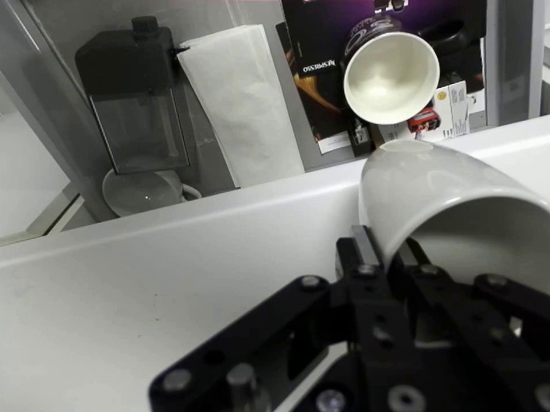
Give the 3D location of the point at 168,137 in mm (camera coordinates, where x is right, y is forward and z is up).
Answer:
(-123, 465, 80)

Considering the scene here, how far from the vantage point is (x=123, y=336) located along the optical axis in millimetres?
454

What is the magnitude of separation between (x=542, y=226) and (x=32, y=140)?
89.2 centimetres

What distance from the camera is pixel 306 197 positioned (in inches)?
12.95

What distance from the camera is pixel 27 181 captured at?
60.0 cm

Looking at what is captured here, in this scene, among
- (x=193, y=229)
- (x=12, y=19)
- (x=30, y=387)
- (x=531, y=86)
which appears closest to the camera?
(x=193, y=229)

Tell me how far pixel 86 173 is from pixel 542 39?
1.726 feet

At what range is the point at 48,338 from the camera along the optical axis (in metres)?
0.463

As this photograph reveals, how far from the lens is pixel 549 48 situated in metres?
0.410

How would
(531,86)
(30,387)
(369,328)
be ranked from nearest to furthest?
1. (369,328)
2. (531,86)
3. (30,387)

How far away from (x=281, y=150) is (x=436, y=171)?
35.3 cm

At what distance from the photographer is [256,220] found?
345 mm

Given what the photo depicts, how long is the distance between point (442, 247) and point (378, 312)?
0.129m

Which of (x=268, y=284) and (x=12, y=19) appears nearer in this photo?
(x=268, y=284)

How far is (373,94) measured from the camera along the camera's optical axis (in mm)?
449

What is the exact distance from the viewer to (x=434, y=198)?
0.475 ft

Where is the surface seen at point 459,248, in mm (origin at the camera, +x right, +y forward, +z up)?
(98, 202, -23)

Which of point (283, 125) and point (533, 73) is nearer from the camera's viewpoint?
point (533, 73)

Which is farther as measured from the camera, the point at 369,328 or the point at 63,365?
the point at 63,365

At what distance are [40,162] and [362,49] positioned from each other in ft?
1.829

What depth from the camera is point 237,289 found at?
39.9cm

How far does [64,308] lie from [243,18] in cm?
36.7

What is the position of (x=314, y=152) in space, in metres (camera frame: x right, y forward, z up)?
(0.053, 0.519, 0.071)
